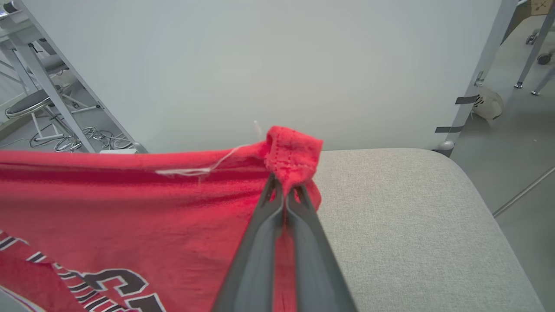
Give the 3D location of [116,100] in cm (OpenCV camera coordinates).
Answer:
(-59.9, -20.3, 78.5)

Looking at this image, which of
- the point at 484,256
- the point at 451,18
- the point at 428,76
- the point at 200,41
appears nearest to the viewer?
the point at 484,256

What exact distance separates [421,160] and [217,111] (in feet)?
1.94

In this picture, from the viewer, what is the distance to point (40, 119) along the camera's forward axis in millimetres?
2009

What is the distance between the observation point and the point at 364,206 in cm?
37.8

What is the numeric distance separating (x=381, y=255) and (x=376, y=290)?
0.05m

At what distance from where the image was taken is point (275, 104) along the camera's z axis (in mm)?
641

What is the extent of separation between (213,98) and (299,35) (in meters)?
0.33

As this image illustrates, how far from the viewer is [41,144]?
5.524 feet

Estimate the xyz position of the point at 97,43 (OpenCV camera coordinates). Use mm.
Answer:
(-538, -336, 618)

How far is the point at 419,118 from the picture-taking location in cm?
57.9

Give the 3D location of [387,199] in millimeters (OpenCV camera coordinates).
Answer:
(201, 82, 381)

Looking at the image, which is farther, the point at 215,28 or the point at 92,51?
the point at 92,51

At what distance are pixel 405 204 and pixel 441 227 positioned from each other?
0.06 metres

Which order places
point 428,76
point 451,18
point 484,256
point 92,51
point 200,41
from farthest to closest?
point 92,51
point 200,41
point 428,76
point 451,18
point 484,256

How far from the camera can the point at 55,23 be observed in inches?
23.33

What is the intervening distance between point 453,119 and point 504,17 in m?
0.25

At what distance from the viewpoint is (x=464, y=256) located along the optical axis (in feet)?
0.98

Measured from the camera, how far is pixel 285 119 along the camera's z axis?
671 millimetres

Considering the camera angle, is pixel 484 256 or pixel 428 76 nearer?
pixel 484 256

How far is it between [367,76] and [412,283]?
0.45m

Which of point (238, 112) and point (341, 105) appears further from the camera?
point (238, 112)

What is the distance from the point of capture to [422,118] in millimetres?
576
